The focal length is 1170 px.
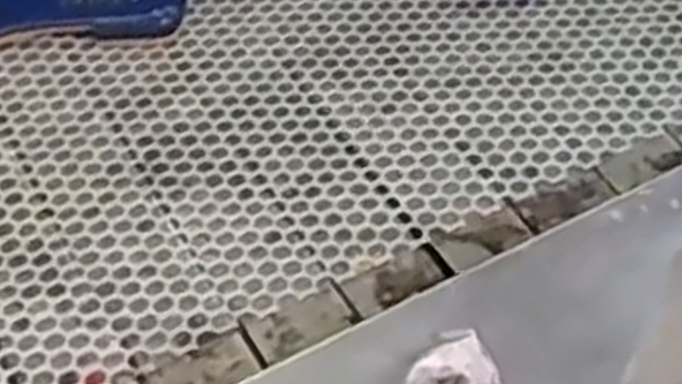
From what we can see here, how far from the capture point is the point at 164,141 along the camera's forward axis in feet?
2.68

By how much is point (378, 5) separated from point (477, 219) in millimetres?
226

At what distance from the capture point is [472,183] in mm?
781

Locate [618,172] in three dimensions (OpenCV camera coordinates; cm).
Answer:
(18.7, -1.3, 78.7)

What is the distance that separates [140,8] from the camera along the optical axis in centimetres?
88.5

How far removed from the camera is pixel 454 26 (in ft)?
2.91

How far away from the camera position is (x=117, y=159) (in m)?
0.81

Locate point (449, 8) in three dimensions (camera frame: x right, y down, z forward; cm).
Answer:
(8.4, -14.1, 90.1)

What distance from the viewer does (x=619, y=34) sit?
87.5cm

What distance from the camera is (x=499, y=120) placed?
2.675ft

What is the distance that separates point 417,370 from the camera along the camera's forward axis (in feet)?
2.06

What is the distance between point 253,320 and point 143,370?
0.07 m

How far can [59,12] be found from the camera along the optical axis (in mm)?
896

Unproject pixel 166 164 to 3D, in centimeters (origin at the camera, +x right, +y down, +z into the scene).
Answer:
(-11.9, -1.9, 80.2)
